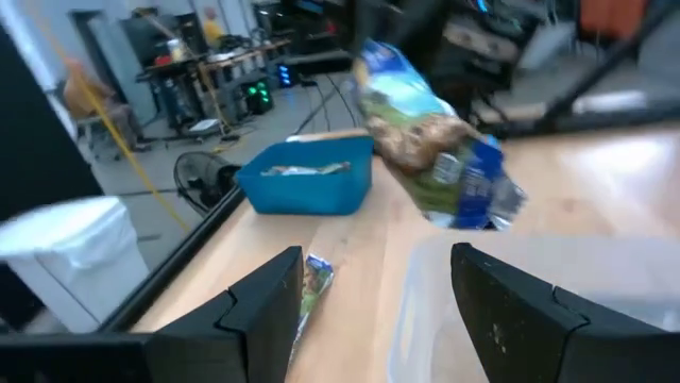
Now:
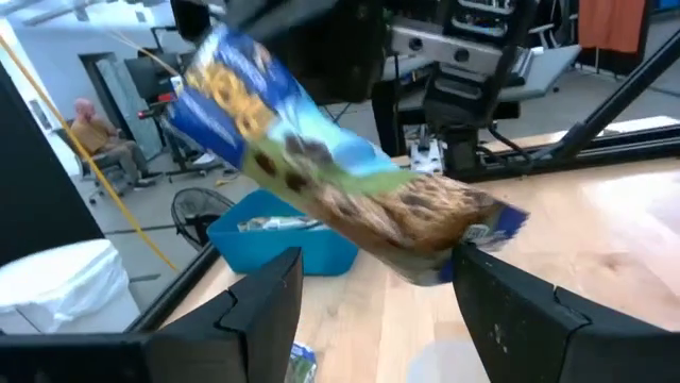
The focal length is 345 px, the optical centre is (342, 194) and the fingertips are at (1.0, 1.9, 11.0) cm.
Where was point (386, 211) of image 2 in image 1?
[402, 135]
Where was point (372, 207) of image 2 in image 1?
[393, 132]
